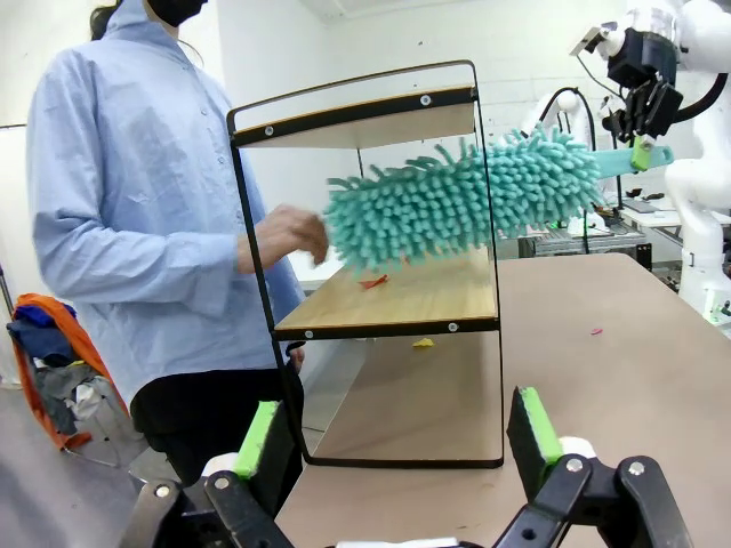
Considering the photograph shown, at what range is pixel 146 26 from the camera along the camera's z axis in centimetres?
47.6

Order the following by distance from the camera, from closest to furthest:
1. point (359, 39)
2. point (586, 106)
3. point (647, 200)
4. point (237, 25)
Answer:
point (586, 106), point (237, 25), point (647, 200), point (359, 39)

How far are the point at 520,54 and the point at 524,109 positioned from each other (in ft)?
1.605

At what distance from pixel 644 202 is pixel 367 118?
2.669 m

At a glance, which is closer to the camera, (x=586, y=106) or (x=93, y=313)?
(x=93, y=313)

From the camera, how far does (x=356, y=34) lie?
3159mm

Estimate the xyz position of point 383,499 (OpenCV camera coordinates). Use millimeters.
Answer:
(16, 205, 350)

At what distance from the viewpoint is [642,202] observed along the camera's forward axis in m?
2.237

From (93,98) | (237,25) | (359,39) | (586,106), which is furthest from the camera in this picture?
(359,39)

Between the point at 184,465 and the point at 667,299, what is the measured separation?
0.893m

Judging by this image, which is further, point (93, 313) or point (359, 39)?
point (359, 39)

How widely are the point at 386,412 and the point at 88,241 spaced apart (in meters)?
0.404

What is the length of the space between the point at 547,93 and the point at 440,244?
3.381 m

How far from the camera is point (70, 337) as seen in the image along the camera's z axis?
1.626 m

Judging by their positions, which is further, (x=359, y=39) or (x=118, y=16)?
(x=359, y=39)

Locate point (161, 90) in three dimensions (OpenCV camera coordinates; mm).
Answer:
(-284, -263, 484)

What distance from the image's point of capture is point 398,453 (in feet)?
1.358

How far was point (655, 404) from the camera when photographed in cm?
38.8

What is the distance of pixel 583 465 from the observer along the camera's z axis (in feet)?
0.290

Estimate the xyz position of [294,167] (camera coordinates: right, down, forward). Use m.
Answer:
(-0.444, -0.700, 2.472)

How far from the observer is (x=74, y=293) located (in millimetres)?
391

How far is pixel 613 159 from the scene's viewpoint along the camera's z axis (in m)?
0.392

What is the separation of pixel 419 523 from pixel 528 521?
0.287 m
